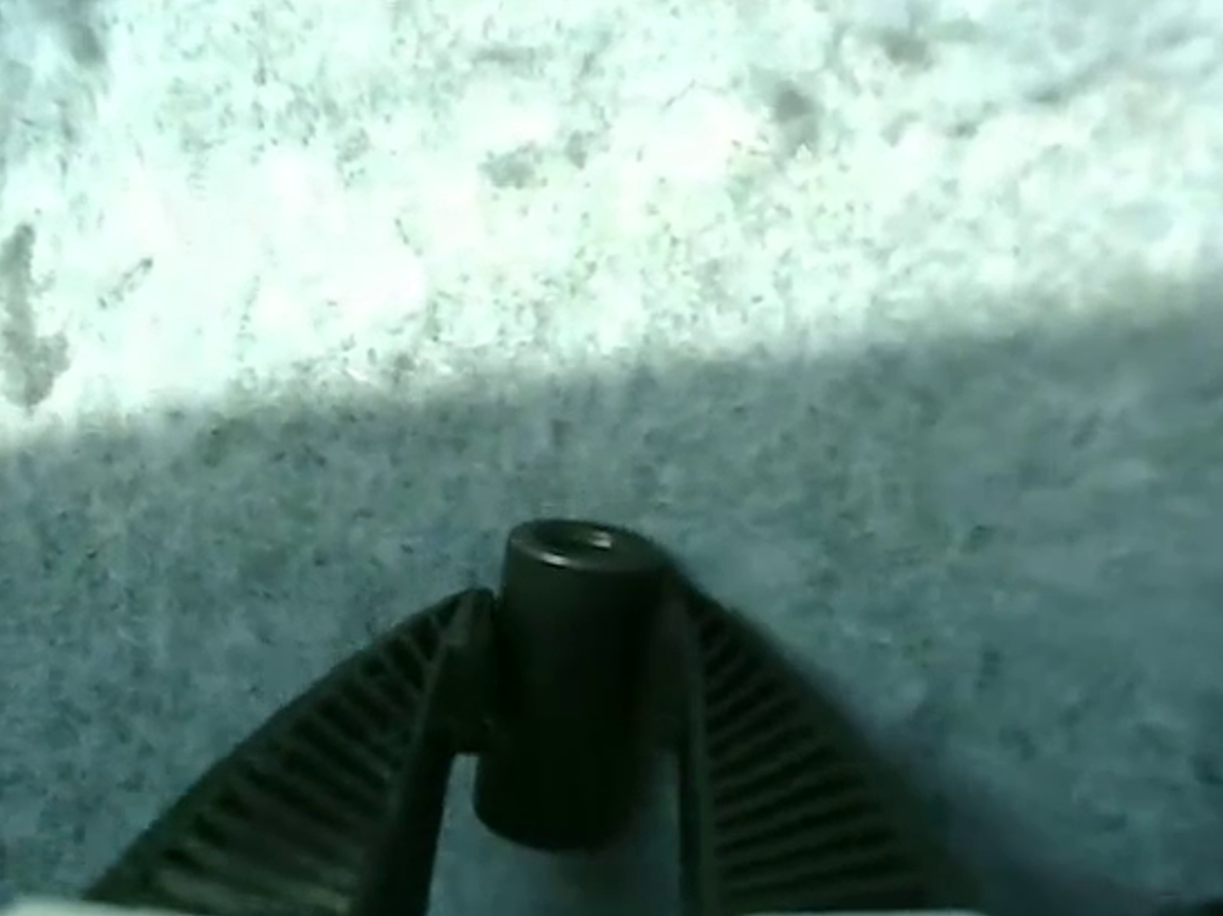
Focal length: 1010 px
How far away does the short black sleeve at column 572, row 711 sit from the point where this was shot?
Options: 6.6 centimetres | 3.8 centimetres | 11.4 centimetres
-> 11.4 centimetres
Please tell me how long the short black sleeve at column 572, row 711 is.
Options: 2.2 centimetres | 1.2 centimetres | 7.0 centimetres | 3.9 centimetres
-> 3.9 centimetres
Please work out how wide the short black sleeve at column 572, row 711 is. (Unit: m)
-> 0.017 metres.
